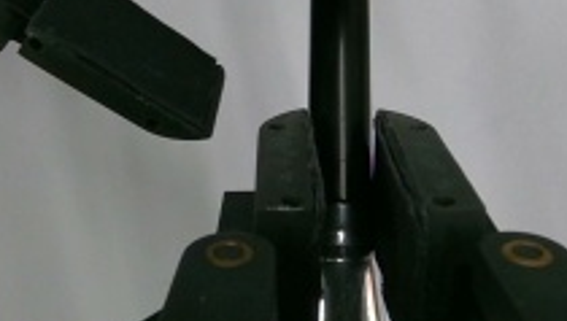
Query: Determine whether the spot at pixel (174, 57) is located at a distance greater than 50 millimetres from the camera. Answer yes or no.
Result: yes
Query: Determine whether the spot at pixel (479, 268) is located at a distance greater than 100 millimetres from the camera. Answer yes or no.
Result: no
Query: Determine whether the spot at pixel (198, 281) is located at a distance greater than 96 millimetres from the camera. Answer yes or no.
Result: no
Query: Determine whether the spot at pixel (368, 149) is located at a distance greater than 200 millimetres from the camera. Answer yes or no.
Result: no
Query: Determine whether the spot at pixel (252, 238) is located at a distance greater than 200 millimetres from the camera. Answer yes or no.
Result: no
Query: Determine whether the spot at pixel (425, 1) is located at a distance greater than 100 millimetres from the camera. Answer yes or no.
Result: yes
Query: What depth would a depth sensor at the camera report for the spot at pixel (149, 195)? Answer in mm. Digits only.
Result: 226
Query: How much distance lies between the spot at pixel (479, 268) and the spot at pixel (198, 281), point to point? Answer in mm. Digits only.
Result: 33
